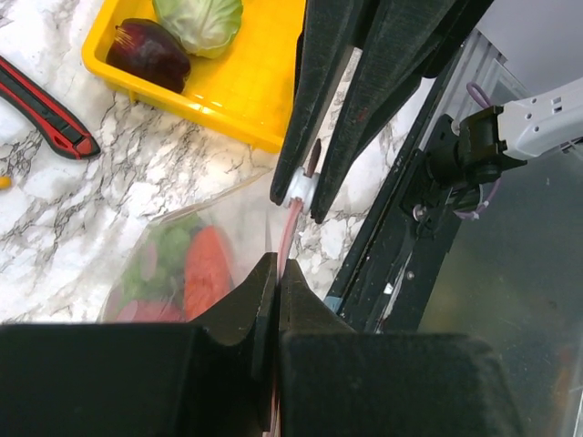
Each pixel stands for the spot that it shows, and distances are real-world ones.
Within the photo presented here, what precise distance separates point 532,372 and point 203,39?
2.342 ft

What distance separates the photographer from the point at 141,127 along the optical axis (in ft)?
1.365

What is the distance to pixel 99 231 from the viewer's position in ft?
1.257

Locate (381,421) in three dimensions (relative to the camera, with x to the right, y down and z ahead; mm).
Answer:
(7, 16, 28)

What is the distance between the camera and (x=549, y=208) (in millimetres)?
681

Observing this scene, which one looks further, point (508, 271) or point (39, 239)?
point (508, 271)

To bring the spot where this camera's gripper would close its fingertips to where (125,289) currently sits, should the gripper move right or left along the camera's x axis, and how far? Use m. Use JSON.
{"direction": "left", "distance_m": 0.174}

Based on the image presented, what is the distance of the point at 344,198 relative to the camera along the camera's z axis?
51.0cm

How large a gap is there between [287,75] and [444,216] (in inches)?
12.96

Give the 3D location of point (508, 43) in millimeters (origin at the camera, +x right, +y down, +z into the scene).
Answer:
(403, -337, 662)

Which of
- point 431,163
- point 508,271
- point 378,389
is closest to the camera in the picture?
point 378,389

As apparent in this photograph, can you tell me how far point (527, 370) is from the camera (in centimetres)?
59.6

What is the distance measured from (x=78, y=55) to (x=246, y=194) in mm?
246

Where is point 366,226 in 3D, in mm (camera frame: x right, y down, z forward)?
(105, 5, 518)

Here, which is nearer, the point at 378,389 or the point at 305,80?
the point at 378,389

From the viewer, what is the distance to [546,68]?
0.664m

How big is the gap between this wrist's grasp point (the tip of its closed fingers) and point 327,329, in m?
0.074

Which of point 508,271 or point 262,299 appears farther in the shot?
point 508,271

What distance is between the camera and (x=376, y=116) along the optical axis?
13.8 cm

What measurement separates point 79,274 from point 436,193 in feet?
1.641

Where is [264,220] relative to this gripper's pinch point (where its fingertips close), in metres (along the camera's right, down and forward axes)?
(-0.031, -0.021, 0.305)

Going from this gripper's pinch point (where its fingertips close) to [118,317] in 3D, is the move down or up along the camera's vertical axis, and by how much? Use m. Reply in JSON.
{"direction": "down", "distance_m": 0.081}

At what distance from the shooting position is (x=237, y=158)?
17.95 inches

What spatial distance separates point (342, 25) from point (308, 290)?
0.076m

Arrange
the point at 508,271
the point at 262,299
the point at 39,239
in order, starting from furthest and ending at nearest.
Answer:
the point at 508,271 > the point at 39,239 > the point at 262,299

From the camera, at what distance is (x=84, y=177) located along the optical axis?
1.264 feet

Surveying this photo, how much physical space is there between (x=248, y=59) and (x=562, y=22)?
538 mm
